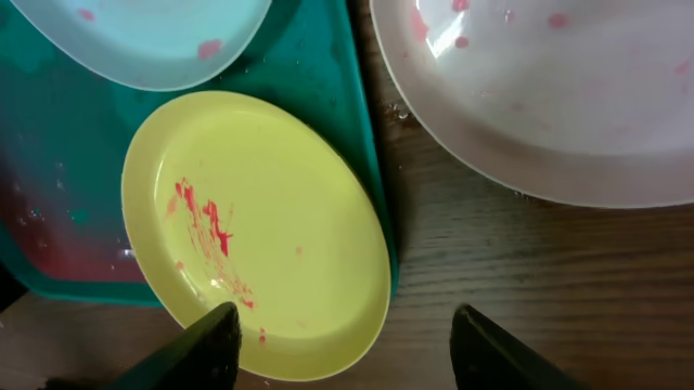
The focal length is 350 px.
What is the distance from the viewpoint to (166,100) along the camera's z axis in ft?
0.717

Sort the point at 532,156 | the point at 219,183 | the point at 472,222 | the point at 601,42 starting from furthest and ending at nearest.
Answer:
the point at 219,183
the point at 472,222
the point at 532,156
the point at 601,42

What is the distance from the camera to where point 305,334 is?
239 millimetres

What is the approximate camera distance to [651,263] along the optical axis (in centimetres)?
16.6

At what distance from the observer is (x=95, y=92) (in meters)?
0.237

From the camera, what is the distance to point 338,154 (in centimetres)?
18.0

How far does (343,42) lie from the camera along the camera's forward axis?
0.167m

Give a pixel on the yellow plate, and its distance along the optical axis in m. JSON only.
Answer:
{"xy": [272, 228], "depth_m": 0.220}

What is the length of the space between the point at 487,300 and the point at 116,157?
0.272 metres

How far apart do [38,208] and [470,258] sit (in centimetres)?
37.4

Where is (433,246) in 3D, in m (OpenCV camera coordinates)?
(0.051, 0.030, 0.202)

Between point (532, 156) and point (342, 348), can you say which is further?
point (342, 348)

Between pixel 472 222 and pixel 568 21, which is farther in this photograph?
pixel 472 222

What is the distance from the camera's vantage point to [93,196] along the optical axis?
28.6 cm

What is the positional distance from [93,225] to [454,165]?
304mm

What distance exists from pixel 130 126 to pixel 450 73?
211 mm

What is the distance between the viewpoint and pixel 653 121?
13.8cm

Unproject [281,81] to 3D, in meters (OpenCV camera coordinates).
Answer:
(-0.034, -0.060, 0.189)
